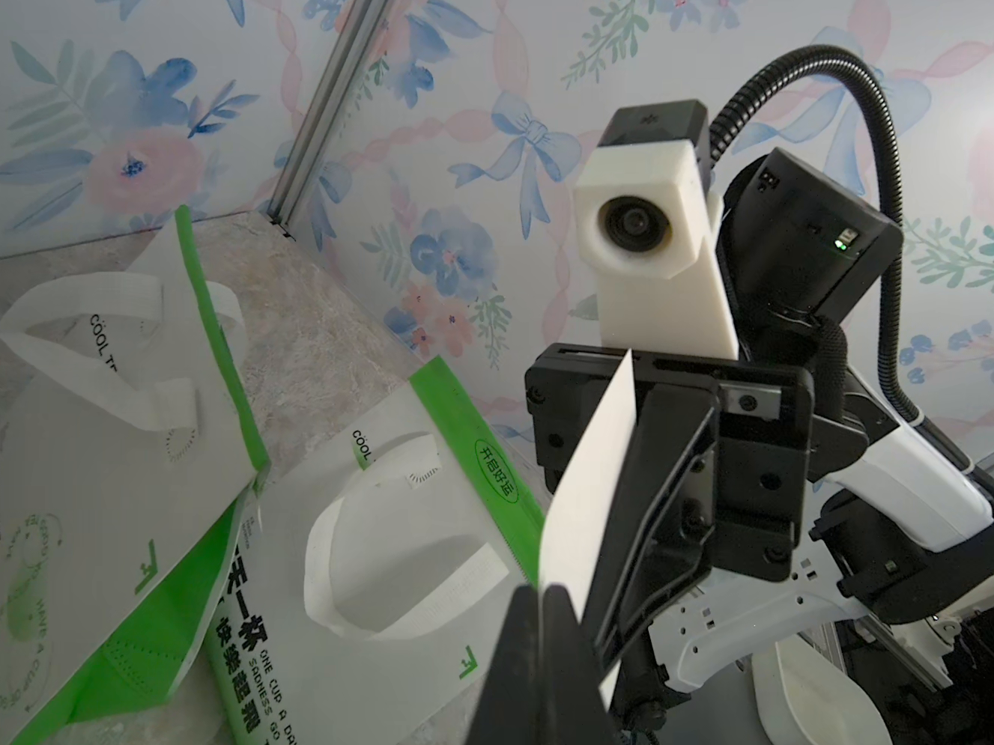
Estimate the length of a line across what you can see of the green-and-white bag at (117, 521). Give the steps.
True size ≈ 28.2 cm
Opposite edges: (113, 272), (121, 712)
Size in the image = √((121 − 113)² + (712 − 272)²) = 440 px
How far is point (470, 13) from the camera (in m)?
0.68
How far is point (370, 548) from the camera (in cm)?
37.3
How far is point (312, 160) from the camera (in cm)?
81.2
